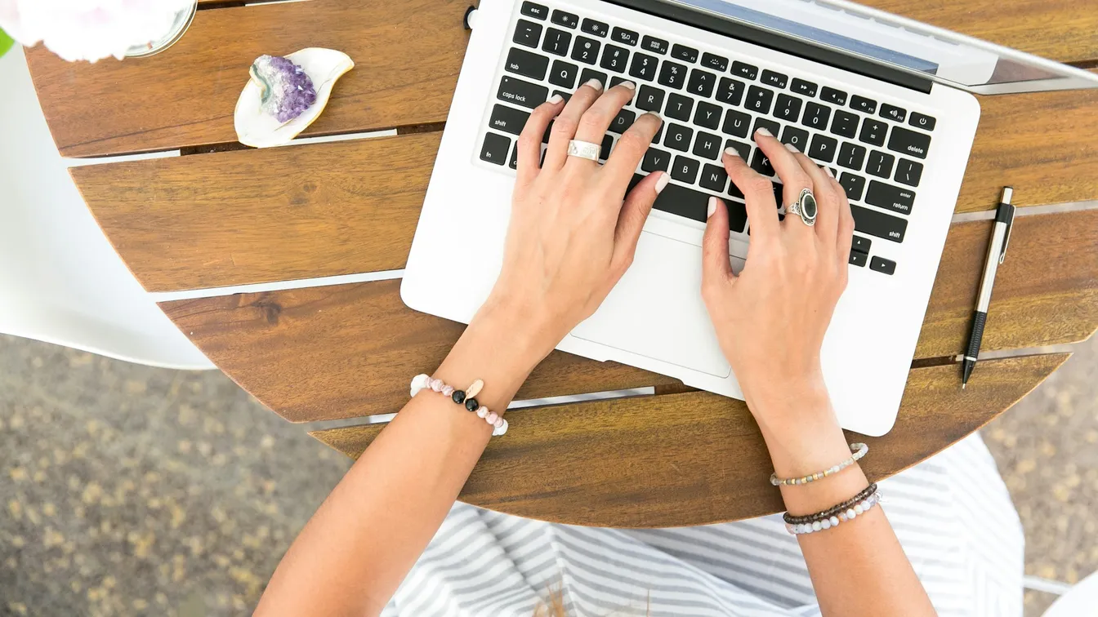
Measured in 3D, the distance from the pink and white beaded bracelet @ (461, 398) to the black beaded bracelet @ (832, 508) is 24 cm.
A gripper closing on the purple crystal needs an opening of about 3 cm.
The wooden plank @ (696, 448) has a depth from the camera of 57 cm.
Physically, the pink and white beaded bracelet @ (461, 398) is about 6 cm in length.
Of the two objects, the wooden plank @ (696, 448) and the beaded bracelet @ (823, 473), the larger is the wooden plank.
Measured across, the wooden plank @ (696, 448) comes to 8 cm.
